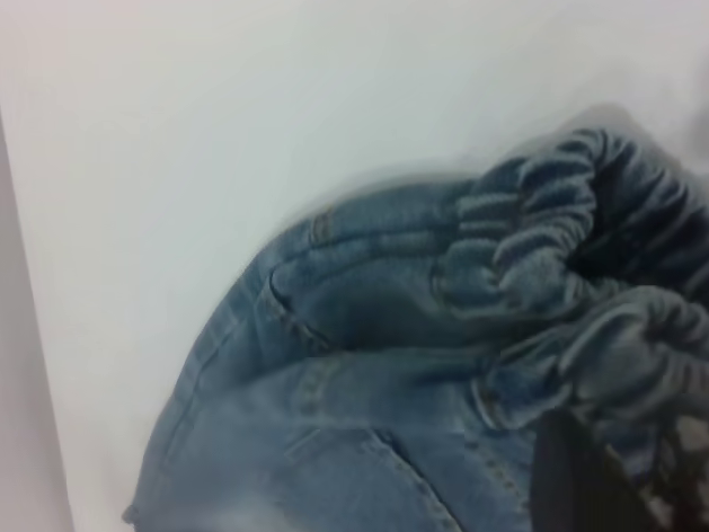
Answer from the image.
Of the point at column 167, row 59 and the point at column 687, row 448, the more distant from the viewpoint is the point at column 167, row 59.
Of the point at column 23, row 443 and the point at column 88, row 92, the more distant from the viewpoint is the point at column 23, row 443.
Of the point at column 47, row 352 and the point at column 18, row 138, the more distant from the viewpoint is the point at column 47, row 352.
